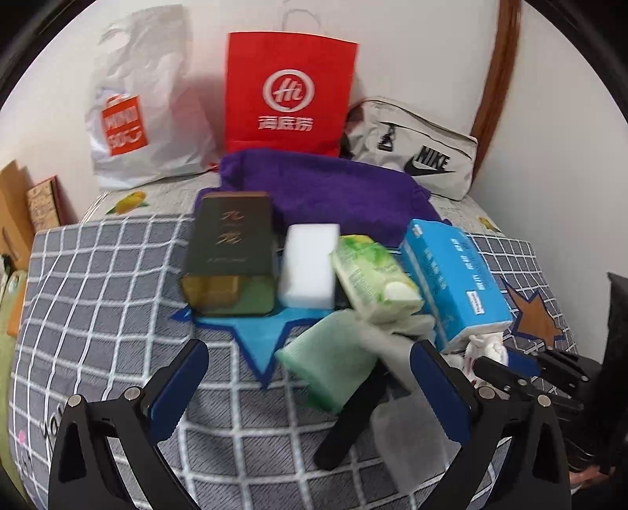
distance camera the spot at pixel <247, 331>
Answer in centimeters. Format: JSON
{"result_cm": 20.9}

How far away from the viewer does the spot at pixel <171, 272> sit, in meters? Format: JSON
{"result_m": 0.225}

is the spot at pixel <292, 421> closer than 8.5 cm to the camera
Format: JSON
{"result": false}

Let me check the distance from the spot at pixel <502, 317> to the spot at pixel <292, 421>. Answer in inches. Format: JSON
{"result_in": 8.8}

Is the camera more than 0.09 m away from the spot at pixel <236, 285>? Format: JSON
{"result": true}

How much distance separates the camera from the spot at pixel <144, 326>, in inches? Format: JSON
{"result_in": 7.2}

